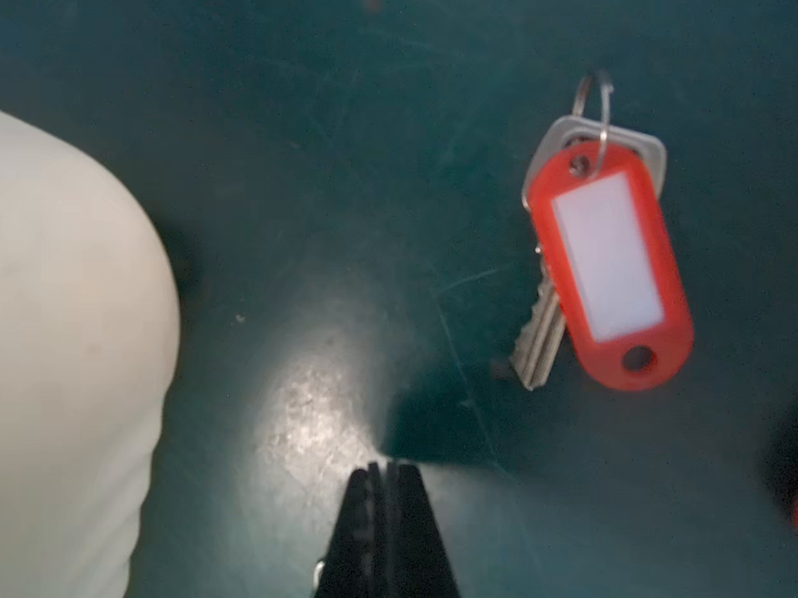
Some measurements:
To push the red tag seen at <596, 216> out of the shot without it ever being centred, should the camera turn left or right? Left.
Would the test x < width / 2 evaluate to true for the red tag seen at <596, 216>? No.
